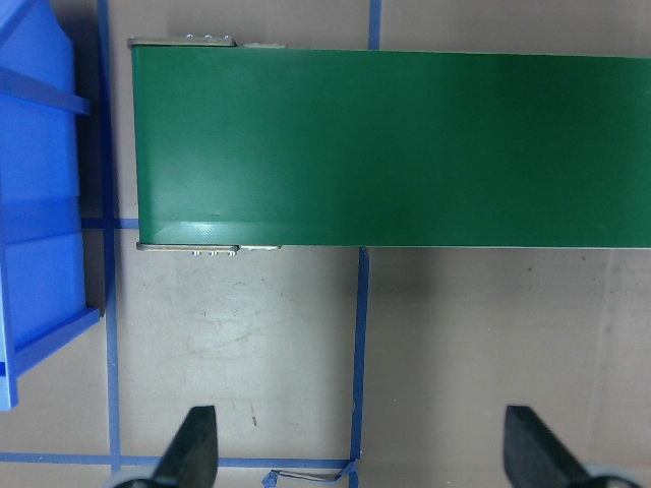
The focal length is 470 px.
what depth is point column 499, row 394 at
18.6 in
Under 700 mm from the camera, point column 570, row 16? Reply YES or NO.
YES
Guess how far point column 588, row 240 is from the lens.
15.1 in
